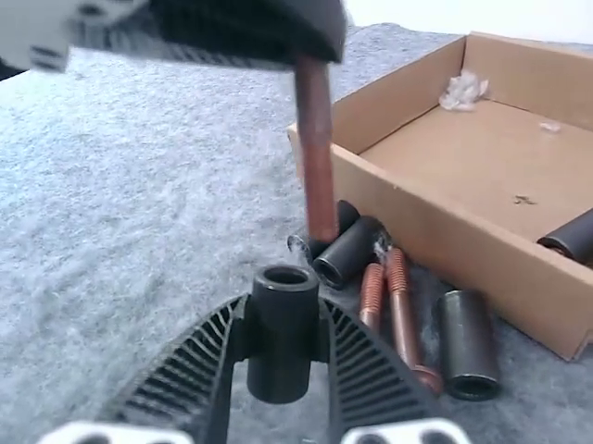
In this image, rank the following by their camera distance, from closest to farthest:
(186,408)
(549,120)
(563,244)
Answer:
1. (186,408)
2. (563,244)
3. (549,120)

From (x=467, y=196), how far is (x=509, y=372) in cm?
9.7

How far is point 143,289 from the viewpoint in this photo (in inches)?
7.96

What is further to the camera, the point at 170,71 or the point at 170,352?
the point at 170,71

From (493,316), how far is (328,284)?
67 millimetres

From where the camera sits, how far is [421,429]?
7.3 centimetres

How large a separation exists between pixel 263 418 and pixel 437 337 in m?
0.07

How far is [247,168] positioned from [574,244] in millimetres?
184

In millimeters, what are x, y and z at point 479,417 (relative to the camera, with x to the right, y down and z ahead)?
(57, 64, 138)

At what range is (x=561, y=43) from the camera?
0.35 metres

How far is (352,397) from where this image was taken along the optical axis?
0.274 ft

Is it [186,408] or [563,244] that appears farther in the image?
[563,244]

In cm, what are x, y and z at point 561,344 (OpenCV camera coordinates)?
(8.8, 4.2, 14.4)

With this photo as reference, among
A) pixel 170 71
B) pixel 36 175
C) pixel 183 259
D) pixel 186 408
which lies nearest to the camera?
pixel 186 408

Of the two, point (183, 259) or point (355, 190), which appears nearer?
point (355, 190)

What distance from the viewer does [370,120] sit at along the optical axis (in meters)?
0.26

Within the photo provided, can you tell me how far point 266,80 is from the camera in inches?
15.08

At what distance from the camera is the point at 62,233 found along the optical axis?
0.25 meters

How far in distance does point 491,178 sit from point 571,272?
111 millimetres

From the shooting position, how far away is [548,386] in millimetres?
143

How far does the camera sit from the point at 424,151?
0.25 m

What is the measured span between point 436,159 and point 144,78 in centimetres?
33.6

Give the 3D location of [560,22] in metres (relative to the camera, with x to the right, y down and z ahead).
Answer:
(0.214, -0.169, 0.351)
